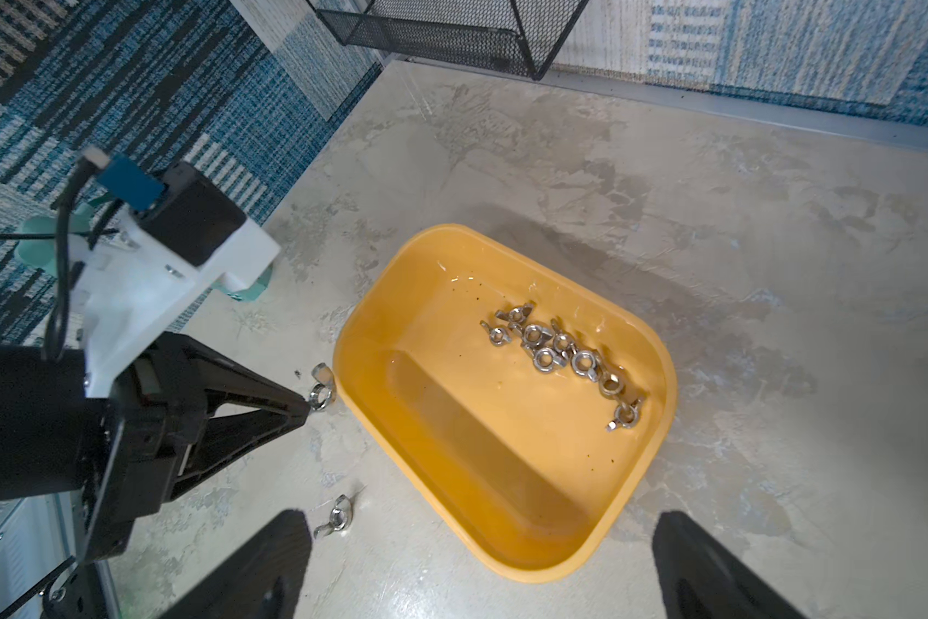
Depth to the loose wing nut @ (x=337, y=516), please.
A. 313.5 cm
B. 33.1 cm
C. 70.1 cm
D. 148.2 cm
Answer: B
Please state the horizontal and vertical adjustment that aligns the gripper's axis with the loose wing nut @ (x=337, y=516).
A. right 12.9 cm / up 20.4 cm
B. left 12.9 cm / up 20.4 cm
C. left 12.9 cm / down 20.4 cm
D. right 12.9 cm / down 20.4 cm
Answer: C
